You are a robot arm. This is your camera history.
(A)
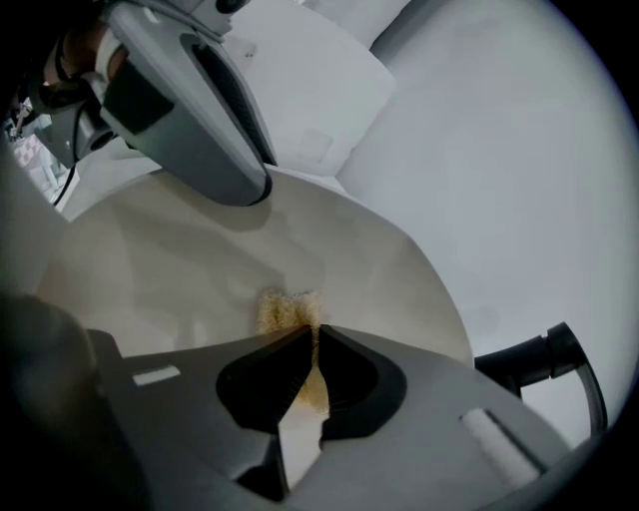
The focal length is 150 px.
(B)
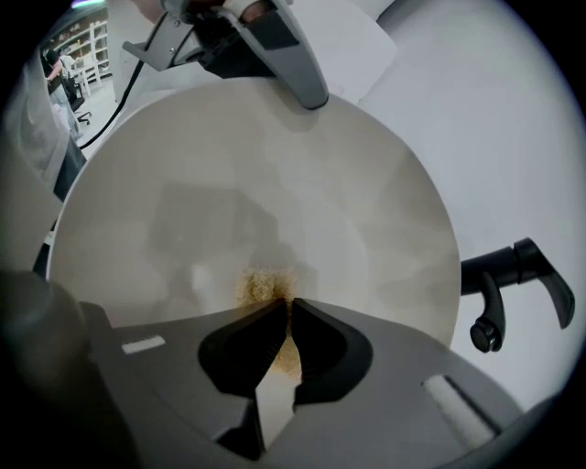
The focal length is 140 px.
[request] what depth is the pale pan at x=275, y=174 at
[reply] 11.2cm.
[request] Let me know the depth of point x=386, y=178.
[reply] 12.1cm.
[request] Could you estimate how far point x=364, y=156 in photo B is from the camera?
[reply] 11.8cm.
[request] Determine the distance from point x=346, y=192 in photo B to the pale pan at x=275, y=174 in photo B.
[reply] 7.6cm.
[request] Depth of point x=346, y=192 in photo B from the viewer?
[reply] 13.6cm.
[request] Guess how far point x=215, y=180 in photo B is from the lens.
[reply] 10.1cm.
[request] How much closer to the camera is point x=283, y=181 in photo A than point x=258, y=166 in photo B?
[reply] 3.1cm.
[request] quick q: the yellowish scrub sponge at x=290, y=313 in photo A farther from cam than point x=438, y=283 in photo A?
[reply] Yes.
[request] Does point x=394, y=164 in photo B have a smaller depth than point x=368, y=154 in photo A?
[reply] Yes.
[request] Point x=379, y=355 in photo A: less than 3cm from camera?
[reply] No.
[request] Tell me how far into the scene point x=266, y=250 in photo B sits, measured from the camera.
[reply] 12.0cm.
